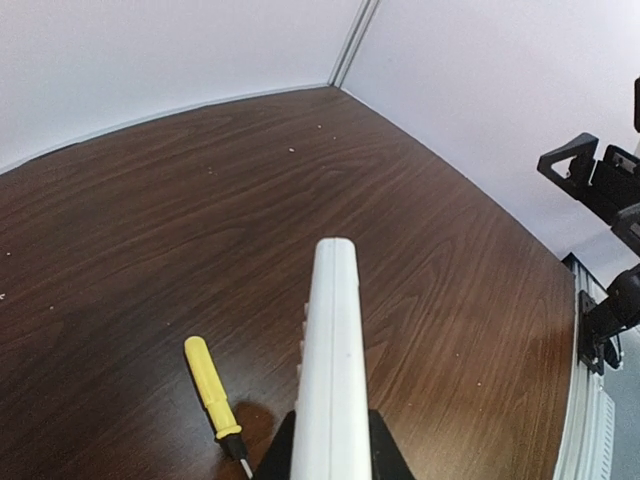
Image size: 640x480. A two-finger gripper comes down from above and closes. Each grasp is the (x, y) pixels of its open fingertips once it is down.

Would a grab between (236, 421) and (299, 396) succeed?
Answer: No

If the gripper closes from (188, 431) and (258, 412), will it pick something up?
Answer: Yes

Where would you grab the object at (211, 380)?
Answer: [[189, 410], [238, 395]]

